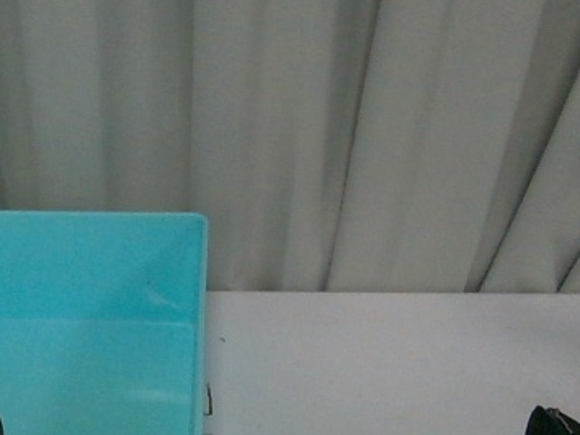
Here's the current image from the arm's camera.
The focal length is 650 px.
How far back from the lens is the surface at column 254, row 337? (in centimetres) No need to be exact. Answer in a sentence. Seen from the camera, the surface at column 254, row 337 lies at a depth of 55 centimetres.
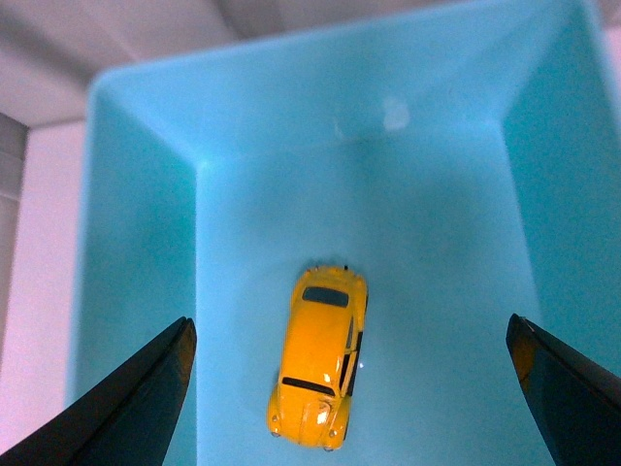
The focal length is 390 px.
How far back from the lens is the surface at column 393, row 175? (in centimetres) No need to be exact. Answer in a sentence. Seen from the camera, the surface at column 393, row 175 lies at a depth of 26 centimetres.
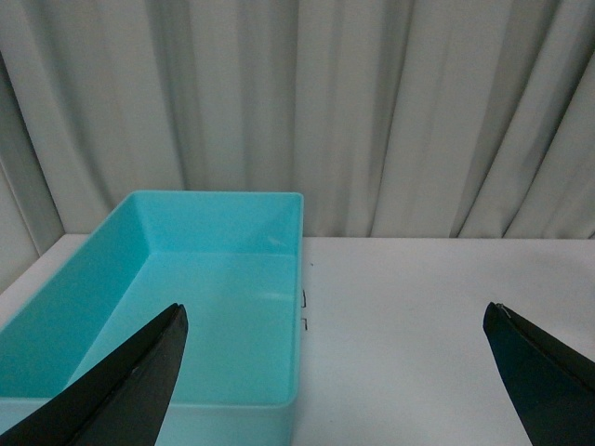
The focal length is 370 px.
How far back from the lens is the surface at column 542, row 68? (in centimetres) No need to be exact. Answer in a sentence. Seen from the camera, the surface at column 542, row 68 lies at a depth of 45 centimetres.
